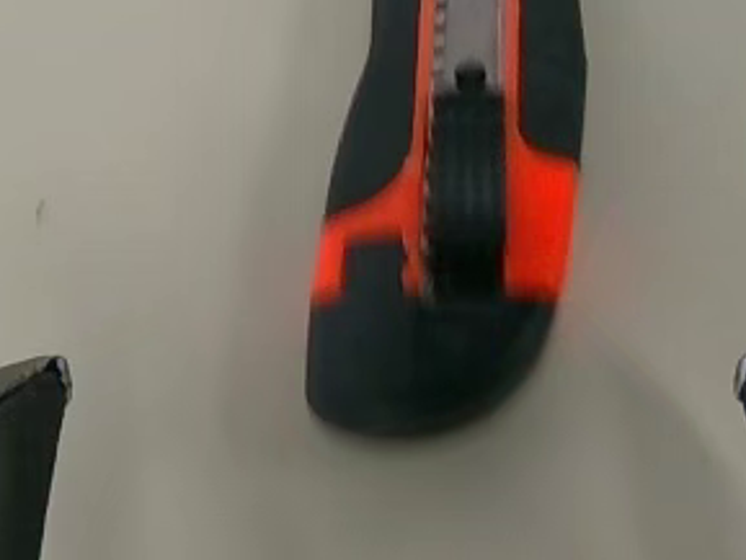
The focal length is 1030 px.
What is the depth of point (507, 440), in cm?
14.8
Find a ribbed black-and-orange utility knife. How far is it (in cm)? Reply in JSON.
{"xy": [455, 181], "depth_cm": 14.6}
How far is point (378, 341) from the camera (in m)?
0.15
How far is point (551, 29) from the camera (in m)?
0.16
